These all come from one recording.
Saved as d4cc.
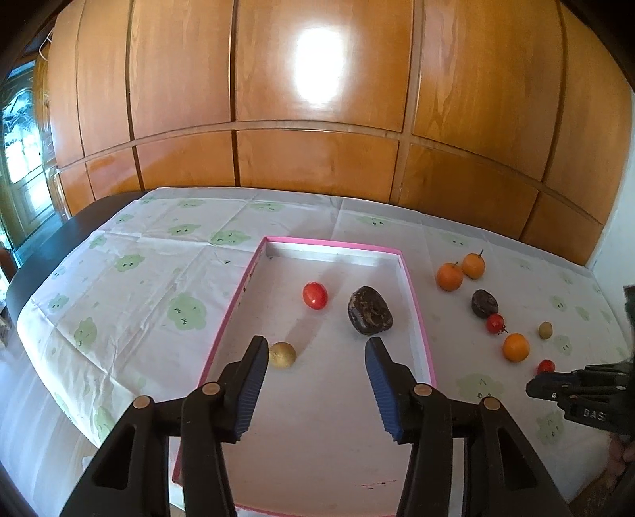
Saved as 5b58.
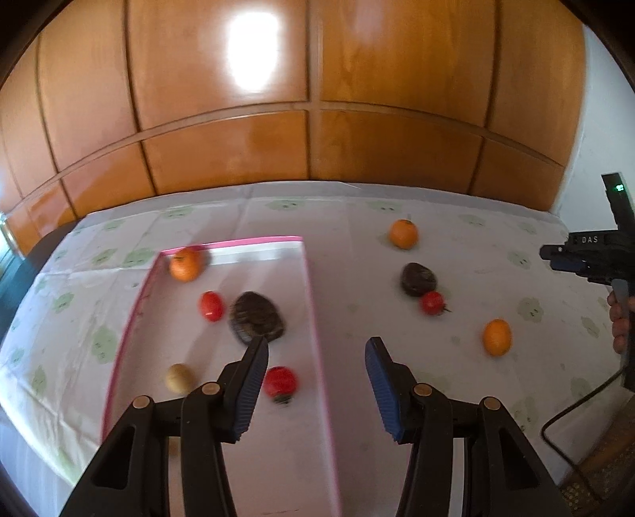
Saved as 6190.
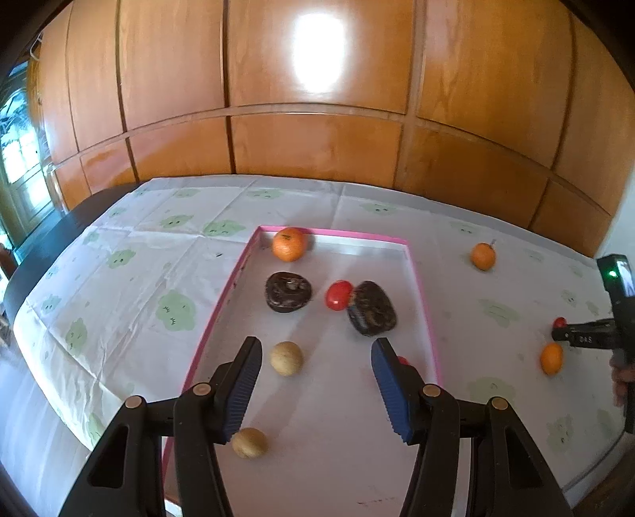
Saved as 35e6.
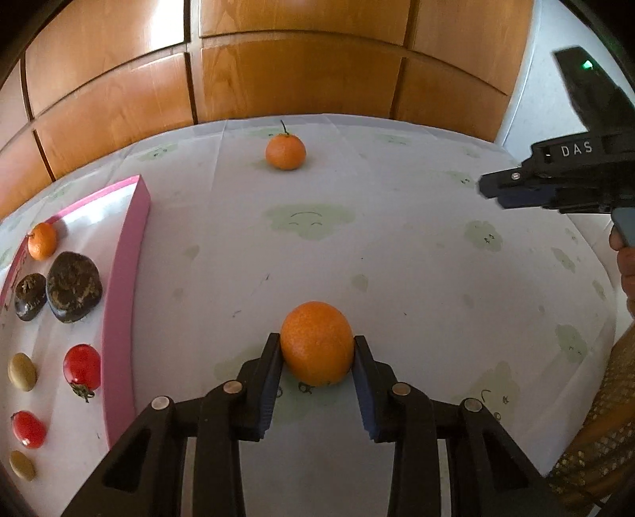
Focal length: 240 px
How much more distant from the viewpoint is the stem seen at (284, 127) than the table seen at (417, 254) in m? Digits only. 0.130
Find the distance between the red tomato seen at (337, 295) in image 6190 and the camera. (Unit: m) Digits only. 0.227
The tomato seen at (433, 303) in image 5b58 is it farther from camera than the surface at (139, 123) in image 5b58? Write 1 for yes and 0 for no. 0
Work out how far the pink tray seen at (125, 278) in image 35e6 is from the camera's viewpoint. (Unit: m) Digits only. 0.118
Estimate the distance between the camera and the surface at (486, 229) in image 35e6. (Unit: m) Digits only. 0.215
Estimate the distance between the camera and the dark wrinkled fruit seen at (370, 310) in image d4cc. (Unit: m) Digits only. 0.229
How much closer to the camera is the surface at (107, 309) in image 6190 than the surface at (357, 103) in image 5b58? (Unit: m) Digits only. 0.142
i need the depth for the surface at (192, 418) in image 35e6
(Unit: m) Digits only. 0.062
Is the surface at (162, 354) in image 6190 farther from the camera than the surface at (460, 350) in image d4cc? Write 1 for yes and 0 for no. 0
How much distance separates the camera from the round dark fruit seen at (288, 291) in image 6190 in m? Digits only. 0.224
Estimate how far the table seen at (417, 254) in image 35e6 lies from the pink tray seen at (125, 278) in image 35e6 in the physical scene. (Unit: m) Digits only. 0.207
